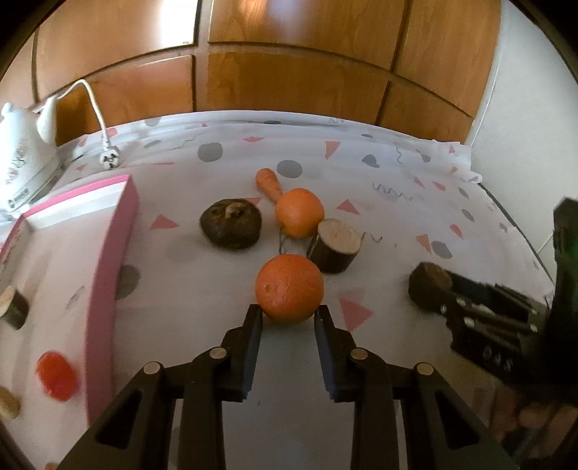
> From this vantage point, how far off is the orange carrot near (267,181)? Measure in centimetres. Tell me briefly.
21.4 centimetres.
